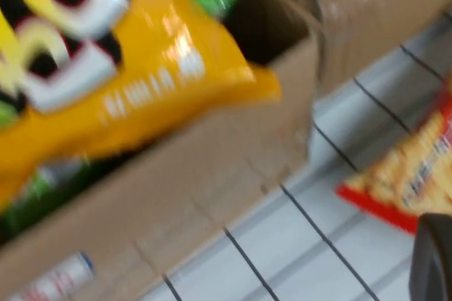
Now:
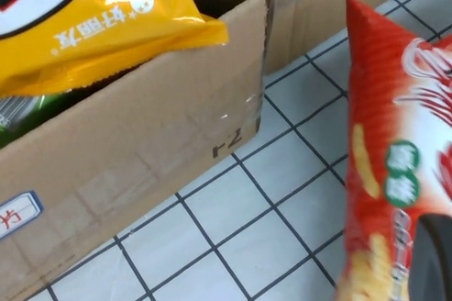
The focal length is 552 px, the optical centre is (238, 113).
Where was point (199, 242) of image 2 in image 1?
[250, 279]
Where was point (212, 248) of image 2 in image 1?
[262, 283]
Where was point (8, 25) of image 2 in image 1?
[56, 99]
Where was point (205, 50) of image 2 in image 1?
[256, 103]
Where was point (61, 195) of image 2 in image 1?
[113, 253]
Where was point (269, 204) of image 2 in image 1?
[320, 235]
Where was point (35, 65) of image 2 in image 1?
[84, 134]
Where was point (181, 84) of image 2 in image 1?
[231, 138]
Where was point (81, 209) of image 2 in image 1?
[132, 261]
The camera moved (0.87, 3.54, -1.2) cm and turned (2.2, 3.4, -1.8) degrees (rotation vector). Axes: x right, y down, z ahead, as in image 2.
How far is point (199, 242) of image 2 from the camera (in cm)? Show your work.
In image 1: (250, 279)
Lens distortion: small
With the camera's turn undone = (250, 279) rotated by (-2.2, -3.4, 1.8) degrees = (212, 302)
Parallax in y = 302 - 242 = 60 px
Pixels from centre = 302 - 113 = 189 px
Depth = (focal length · move down - pixels from centre · move ahead) / parallax = (552 · 3.54 - 189 · (-1.2)) / 60 = (1954.08 - (-226.8)) / 60 = 2180.88 / 60 = 36.3 cm
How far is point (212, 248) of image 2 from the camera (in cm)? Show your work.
In image 1: (262, 283)
Lens distortion: small
With the camera's turn undone = (262, 283) rotated by (-2.2, -3.4, 1.8) degrees = (224, 307)
Parallax in y = 307 - 248 = 59 px
Pixels from centre = 307 - 113 = 194 px
Depth = (focal length · move down - pixels from centre · move ahead) / parallax = (552 · 3.54 - 194 · (-1.2)) / 59 = (1954.08 - (-232.8)) / 59 = 2186.88 / 59 = 37.1 cm
